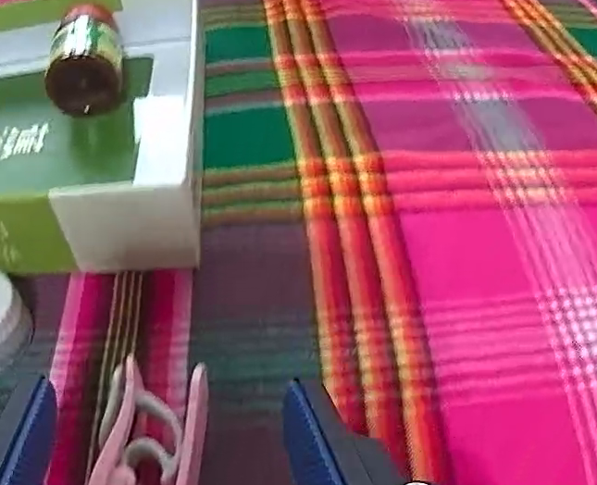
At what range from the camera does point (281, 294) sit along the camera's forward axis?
162mm

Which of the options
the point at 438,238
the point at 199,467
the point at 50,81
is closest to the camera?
the point at 199,467

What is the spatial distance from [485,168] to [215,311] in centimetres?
11.0

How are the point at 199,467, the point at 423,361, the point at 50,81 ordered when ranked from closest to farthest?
the point at 199,467, the point at 423,361, the point at 50,81

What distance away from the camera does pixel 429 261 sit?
17.1 cm

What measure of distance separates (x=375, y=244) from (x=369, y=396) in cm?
5.1

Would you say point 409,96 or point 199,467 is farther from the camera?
point 409,96

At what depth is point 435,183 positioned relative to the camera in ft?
0.635

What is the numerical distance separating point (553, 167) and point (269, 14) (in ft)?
0.530

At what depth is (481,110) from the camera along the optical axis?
0.731 ft

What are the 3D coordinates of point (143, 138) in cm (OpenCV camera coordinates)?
(-5.8, -4.0, 20.7)

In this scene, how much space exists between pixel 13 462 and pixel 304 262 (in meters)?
0.107

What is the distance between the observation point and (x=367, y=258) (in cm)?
17.1

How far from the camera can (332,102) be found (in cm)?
22.4

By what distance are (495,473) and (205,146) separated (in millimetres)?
147

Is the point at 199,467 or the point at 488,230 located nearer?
the point at 199,467

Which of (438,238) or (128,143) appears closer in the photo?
(438,238)

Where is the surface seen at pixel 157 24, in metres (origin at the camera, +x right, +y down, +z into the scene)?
(-0.063, -0.103, 0.248)

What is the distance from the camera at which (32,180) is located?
192 millimetres

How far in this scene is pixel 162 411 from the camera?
0.124 m

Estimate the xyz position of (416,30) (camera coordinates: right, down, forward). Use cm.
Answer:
(6.3, -10.4, 26.8)

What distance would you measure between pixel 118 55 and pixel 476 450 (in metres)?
0.189

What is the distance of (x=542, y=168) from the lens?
20.0 cm
